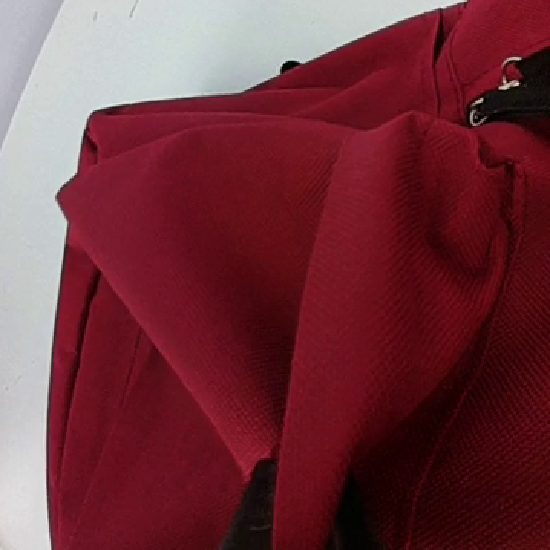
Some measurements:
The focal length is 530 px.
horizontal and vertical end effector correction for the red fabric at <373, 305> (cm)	right by 0.9 / up by 2.5
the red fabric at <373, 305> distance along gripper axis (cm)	2.4
